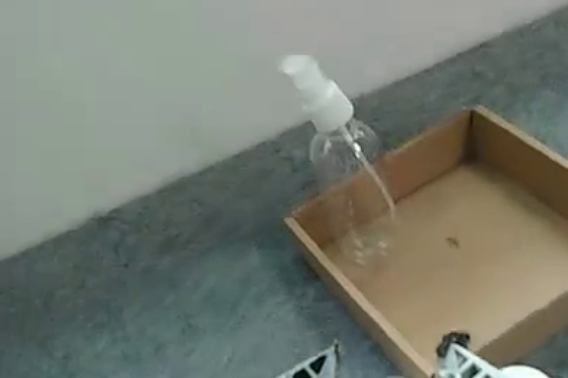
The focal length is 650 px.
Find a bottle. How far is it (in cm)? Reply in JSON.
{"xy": [345, 144], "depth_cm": 36.1}
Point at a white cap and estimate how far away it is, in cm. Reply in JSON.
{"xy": [326, 105], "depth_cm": 33.7}
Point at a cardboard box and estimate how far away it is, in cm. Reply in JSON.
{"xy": [513, 241], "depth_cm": 41.2}
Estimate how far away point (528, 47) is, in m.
0.541
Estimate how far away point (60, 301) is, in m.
0.455
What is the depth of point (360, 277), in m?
0.418
